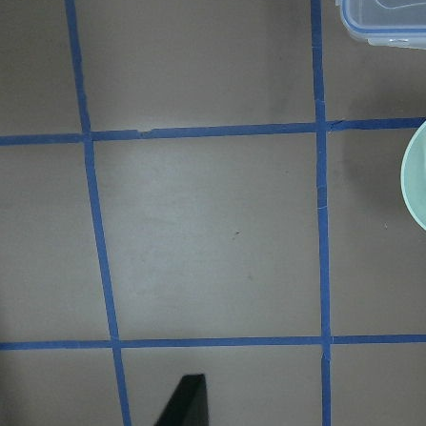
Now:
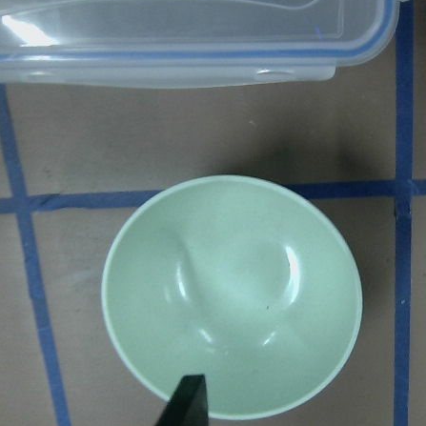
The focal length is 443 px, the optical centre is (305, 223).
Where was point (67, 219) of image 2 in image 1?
[348, 136]
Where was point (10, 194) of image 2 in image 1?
[314, 120]
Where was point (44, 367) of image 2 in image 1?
[318, 233]
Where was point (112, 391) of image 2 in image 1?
[359, 250]
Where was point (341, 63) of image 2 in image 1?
out of view
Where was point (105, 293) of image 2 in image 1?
[402, 166]
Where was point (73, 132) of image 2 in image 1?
[360, 82]
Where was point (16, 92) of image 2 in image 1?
[329, 57]
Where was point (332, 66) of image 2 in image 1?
out of view
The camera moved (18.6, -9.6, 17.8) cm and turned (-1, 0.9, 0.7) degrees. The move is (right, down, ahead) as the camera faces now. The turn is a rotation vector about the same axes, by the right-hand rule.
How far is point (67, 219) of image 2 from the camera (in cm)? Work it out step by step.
In image 1: (348, 136)
Lens distortion: small
Corrected for the turn = (348, 136) rotated by (1, -0.9, -0.7) degrees = (340, 128)
Disparity in x = 340 - 67 = 273 px
Pixels from centre = 340 - 305 = 35 px
Depth = (focal length · move right - pixels from centre · move ahead) / disparity = (443 · 18.6 - 35 · 17.8) / 273 = (8239.8 - 623) / 273 = 7616.8 / 273 = 27.9 cm
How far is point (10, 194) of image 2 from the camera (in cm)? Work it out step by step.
In image 1: (314, 120)
Lens distortion: small
Corrected for the turn = (314, 120) rotated by (1, -0.9, -0.7) degrees = (306, 112)
Disparity in x = 306 - 10 = 296 px
Pixels from centre = 306 - 305 = 1 px
Depth = (focal length · move right - pixels from centre · move ahead) / disparity = (443 · 18.6 - 1 · 17.8) / 296 = (8239.8 - 17.8) / 296 = 8222 / 296 = 27.8 cm
